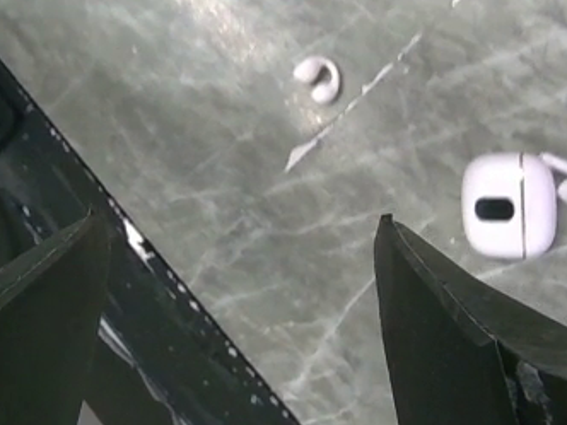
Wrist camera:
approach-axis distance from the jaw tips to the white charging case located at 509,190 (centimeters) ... 11.7
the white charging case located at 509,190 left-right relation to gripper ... right
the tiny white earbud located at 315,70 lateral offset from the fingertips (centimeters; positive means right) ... 3.4
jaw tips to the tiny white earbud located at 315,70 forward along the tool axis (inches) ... 7.8
